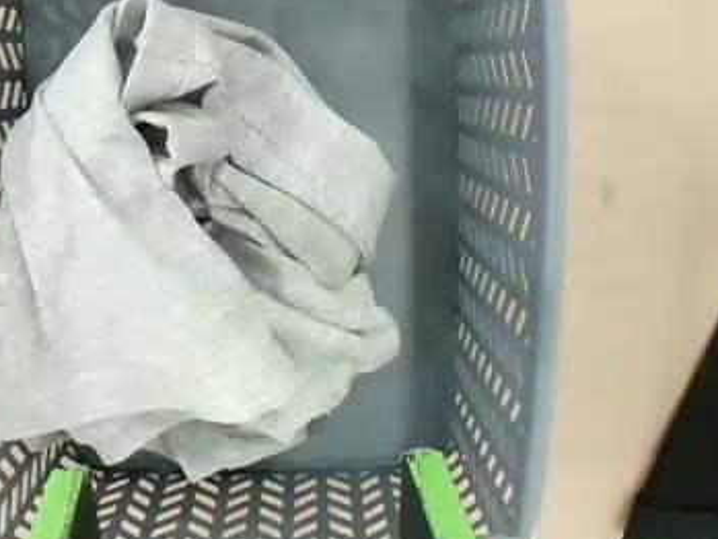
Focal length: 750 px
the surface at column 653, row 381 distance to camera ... 0.389 metres
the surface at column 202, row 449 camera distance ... 0.345 metres
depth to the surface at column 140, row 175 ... 0.249 metres
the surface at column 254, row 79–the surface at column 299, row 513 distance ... 0.204 metres
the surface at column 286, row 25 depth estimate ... 0.324 metres
